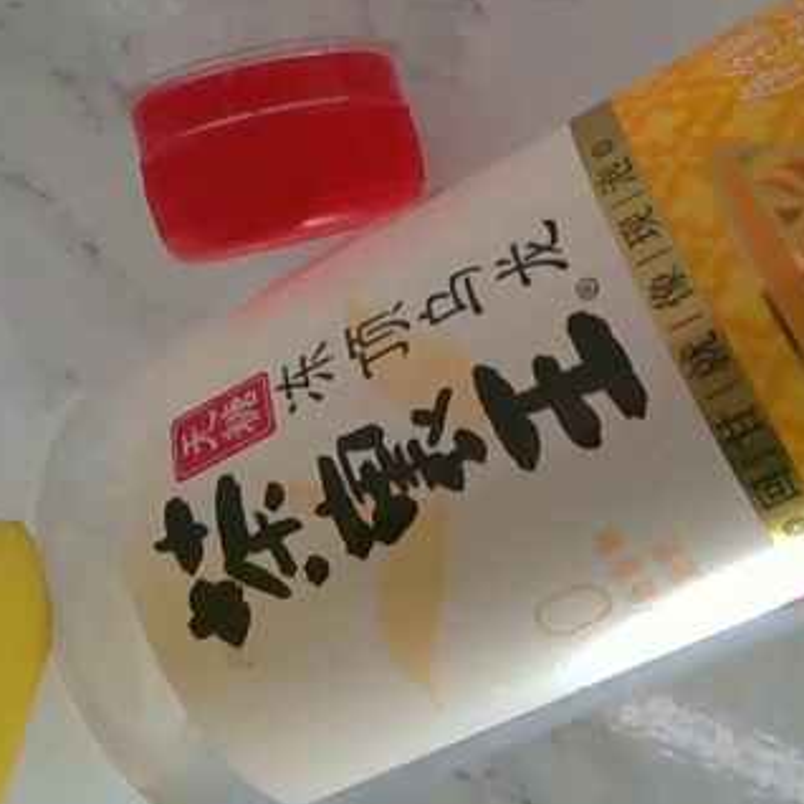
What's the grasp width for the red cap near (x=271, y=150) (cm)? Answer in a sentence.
The estimated width of the red cap near (x=271, y=150) is 2.1 cm.

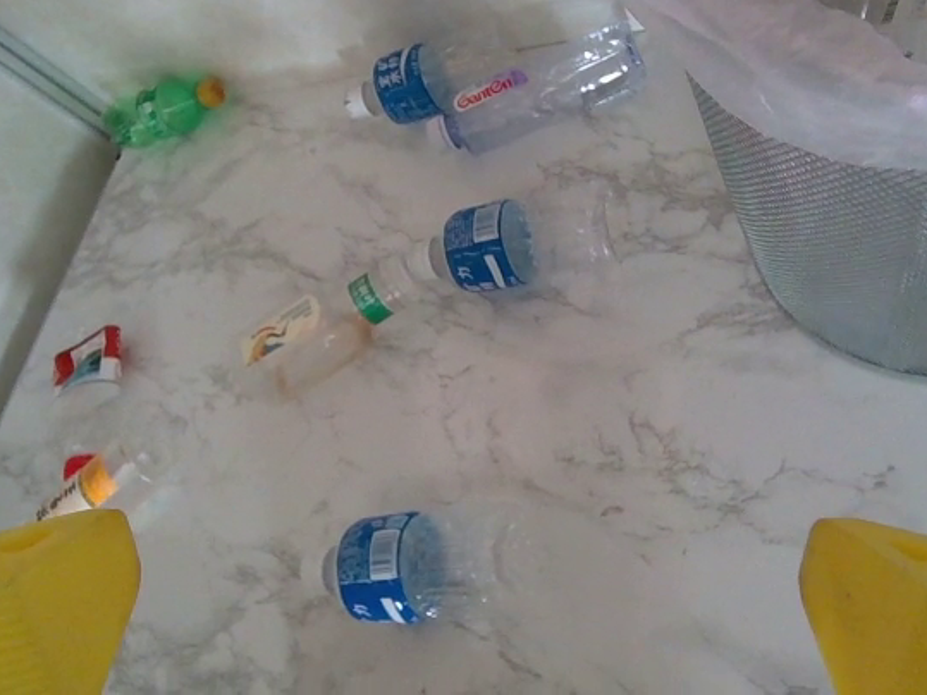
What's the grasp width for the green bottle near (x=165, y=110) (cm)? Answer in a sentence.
The estimated width of the green bottle near (x=165, y=110) is 6.0 cm.

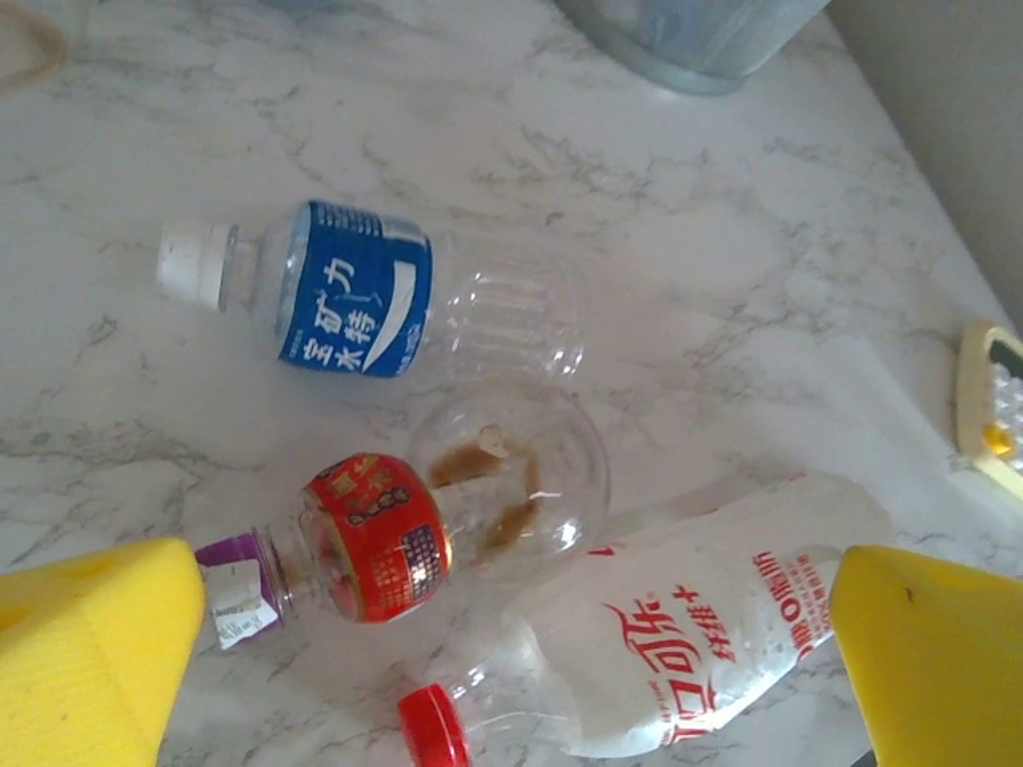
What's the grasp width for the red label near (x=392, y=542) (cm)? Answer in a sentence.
The estimated width of the red label near (x=392, y=542) is 3.3 cm.

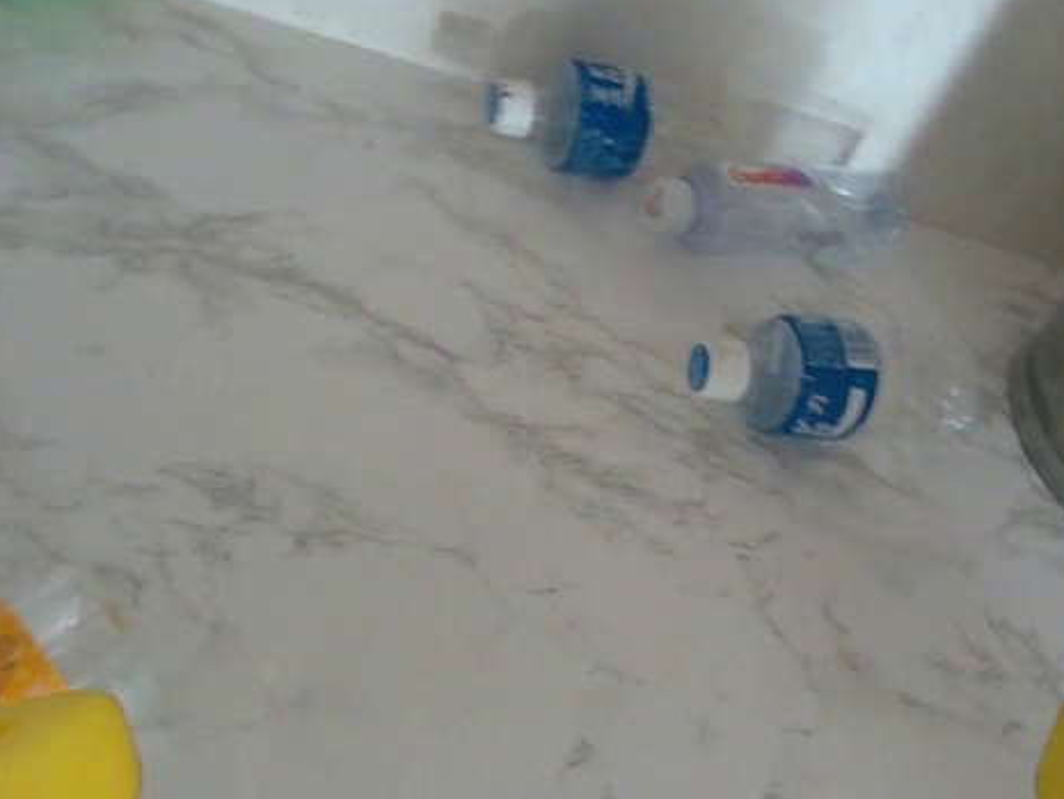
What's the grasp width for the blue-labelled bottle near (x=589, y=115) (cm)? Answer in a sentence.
The estimated width of the blue-labelled bottle near (x=589, y=115) is 6.0 cm.

